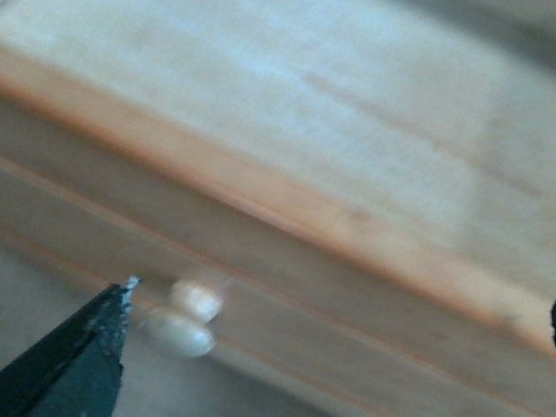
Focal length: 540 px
How far into the scene is the drawer at [333, 77], counting from the camera in m? Return JSON.
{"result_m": 0.308}
To center the gripper on the drawer at [333, 77], go left or right? Return JSON.
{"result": "right"}
